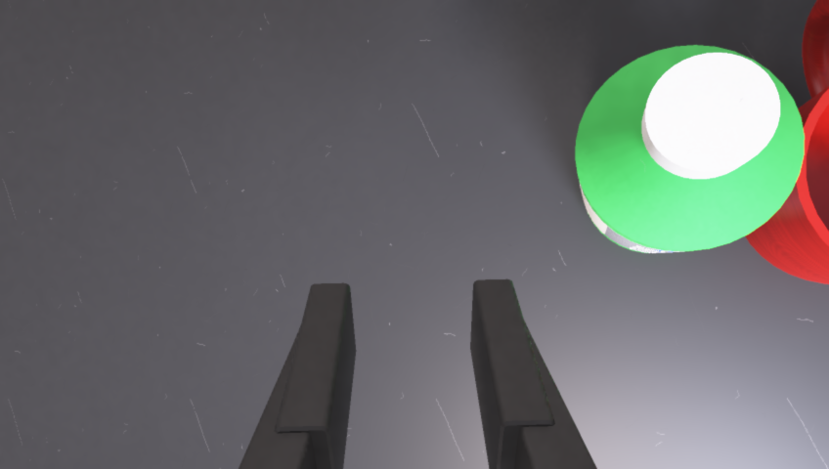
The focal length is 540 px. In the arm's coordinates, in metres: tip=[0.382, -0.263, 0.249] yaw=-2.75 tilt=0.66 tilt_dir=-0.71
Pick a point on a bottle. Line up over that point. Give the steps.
Bottle: at (691, 143)
Where the gripper would land if lowered vertically: (516, 283)
Gap right in the image ≈ 0.067 m
Gap up in the image ≈ 0.042 m
Image right, in the arm's axes = (cos(yaw), sin(yaw)) = (cos(-2.75), sin(-2.75)) = (-0.924, -0.382)
Image up, in the arm's axes = (-sin(yaw), cos(yaw)) = (0.382, -0.924)
Move = gap right · image right + gap up · image up = 0.067 · (-0.924, -0.382) + 0.042 · (0.382, -0.924) = (-0.046, -0.064) m
Target = tip + move = (0.382, -0.263) + (-0.046, -0.064) = (0.336, -0.327) m
Length of the move = √((-0.046)² + (-0.064)²) = 0.079 m
Already lined up (within 0.02 m)? 0.079 ≥ 0.02, so no
